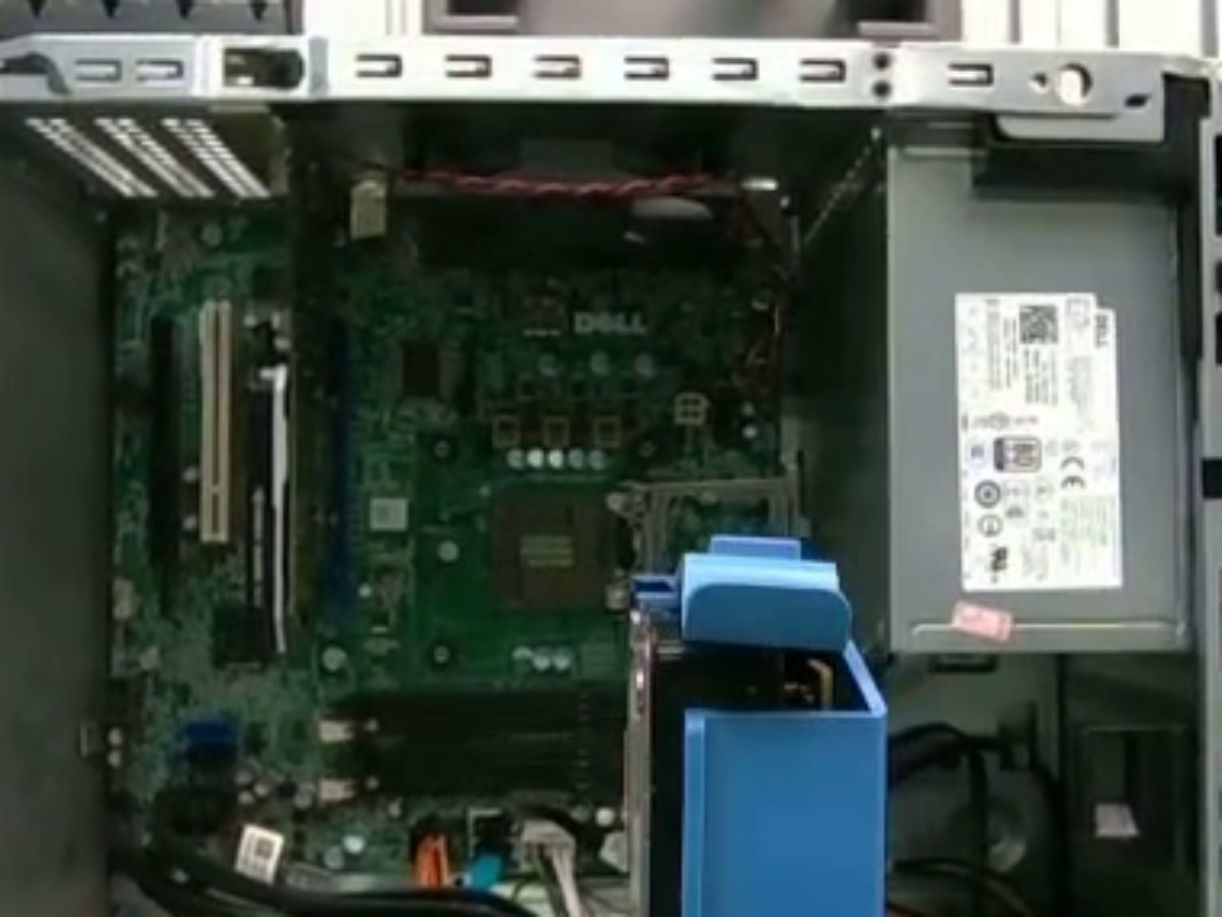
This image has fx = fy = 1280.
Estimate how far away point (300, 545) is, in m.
0.401
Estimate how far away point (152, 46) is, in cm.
31.1
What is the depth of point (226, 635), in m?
0.460
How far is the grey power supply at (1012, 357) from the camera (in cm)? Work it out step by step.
Physical span ≈ 13.0 cm
Opposite edges: (1001, 646), (1021, 141)
Apparent span = sqrt((1021 - 1001)^2 + (646 - 141)^2) = 505 px
Distance = focal length * physical span / apparent span = 1280 * 13.0 / 505 = 33.0 cm
